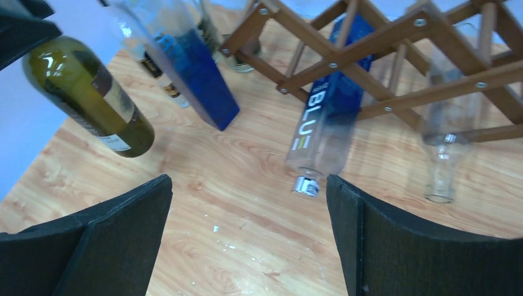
- In the camera's view, shifting the gripper which way, right or left, would widen the sideways gap to the wine bottle @ (66, 72)?
[1] left
[2] right
- 2
- Tracing a straight line with your finger from the wine bottle @ (66, 72) toward the blue bottle @ (156, 24), do you move left or right?
[1] right
[2] left
- 1
- Suppose the arm on whichever side of the frame is closer handles the blue bottle @ (156, 24). Is that the left-side arm?
[1] no
[2] yes
- 2
